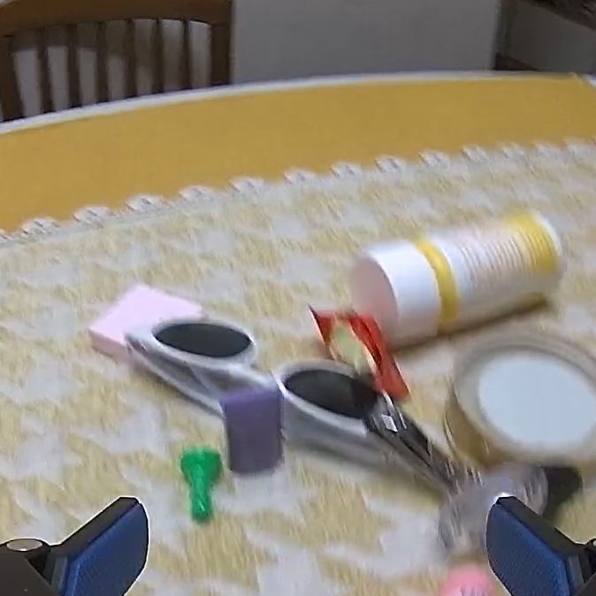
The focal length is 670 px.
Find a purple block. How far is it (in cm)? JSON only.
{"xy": [253, 431], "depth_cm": 24.3}
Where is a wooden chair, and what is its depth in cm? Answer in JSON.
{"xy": [110, 40], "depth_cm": 103.1}
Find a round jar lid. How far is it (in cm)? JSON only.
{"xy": [538, 402], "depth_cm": 26.1}
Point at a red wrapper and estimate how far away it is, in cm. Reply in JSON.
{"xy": [357, 345], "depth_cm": 27.9}
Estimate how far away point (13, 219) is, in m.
0.393
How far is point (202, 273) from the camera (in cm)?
35.3
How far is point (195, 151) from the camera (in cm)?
46.6
